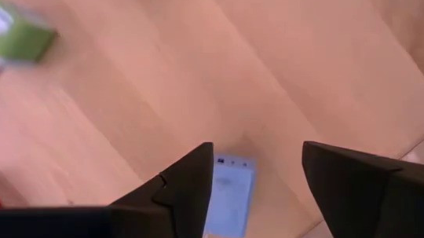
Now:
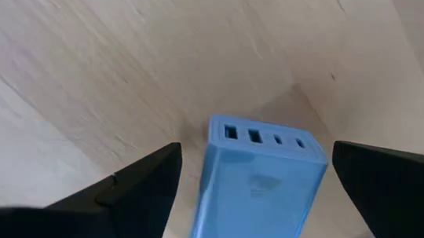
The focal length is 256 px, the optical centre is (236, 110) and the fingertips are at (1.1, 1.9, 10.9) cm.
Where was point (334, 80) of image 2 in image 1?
[264, 130]
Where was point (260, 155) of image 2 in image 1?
[222, 168]
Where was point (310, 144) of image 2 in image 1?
[250, 164]
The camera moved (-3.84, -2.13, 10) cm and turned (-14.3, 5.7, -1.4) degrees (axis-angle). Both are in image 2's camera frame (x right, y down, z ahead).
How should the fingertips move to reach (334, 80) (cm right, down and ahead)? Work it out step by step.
In image 1: (264, 130)
Lens distortion: small
Without the rotation = (264, 130) rotated by (14.3, -5.7, 1.4) degrees = (239, 66)
Disparity in x = 239 - 334 = -95 px
Pixels from centre = 239 - 236 = 3 px
Depth = (focal length * move right - pixels from centre * move ahead) / disparity = (256 * (-3.84) - 3 * 10) / (-95) = (-983.04 - 30) / (-95) = -1013.04 / (-95) = 10.7 cm
Right of the camera = (x - centre x) * depth / focal length = (334 - 236) * 10.7 / 256 = 4.1 cm
Down from the camera = (y - centre y) * depth / focal length = (80 - 110) * 10.7 / 256 = -1.3 cm
From the fingertips = (right, down, depth) - fingertips = (4.1, -1.3, 10.7) - (1.1, 1.9, 10.9) = (3.0, -3.2, -0.2) cm
Between the fingers? no
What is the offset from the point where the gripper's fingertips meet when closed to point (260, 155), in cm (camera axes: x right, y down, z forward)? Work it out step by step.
In image 1: (222, 168)
Lens distortion: small
Without the rotation = (222, 168) rotated by (14.3, -5.7, 1.4) degrees = (196, 103)
Disparity in x = 196 - 260 = -64 px
Pixels from centre = 196 - 236 = -40 px
Depth = (focal length * move right - pixels from centre * move ahead) / disparity = (256 * (-3.84) - (-40) * 10) / (-64) = (-983.04 - (-400)) / (-64) = -583.04 / (-64) = 9.1 cm
Right of the camera = (x - centre x) * depth / focal length = (260 - 236) * 9.1 / 256 = 0.9 cm
Down from the camera = (y - centre y) * depth / focal length = (155 - 110) * 9.1 / 256 = 1.6 cm
From the fingertips = (right, down, depth) - fingertips = (0.9, 1.6, 9.1) - (1.1, 1.9, 10.9) = (-0.2, -0.3, -1.8) cm
Between the fingers? yes
